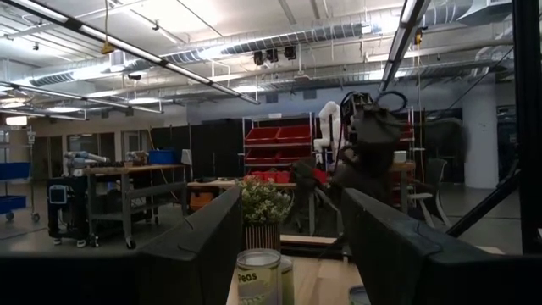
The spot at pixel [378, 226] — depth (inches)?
About 3.1 inches

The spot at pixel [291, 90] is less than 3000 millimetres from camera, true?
No

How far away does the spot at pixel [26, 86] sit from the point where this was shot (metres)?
About 4.374 metres

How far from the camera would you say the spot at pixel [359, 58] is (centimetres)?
About 422.5 centimetres

